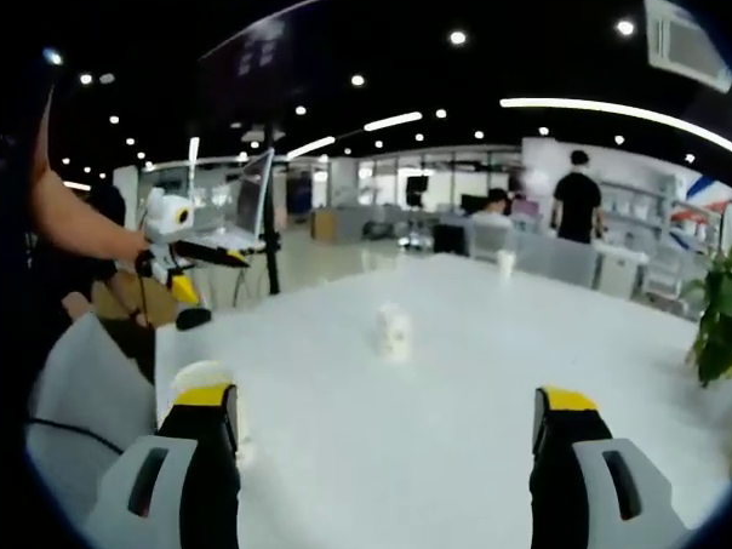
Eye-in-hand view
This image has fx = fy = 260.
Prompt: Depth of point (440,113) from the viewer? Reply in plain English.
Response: Point (440,113) is at a depth of 11.3 feet.

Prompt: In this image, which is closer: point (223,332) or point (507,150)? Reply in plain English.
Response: Checking point (223,332) against point (507,150), the one with less depth is point (223,332).

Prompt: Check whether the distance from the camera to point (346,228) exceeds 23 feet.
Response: No.

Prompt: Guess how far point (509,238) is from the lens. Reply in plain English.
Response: The distance from the camera to point (509,238) is 3.3 feet.

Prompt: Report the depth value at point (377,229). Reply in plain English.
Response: Along the camera's viewing axis, point (377,229) is 18.4 feet out.

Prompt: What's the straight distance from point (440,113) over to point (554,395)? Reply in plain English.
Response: The segment joining point (440,113) and point (554,395) has a length of 14.5 feet.

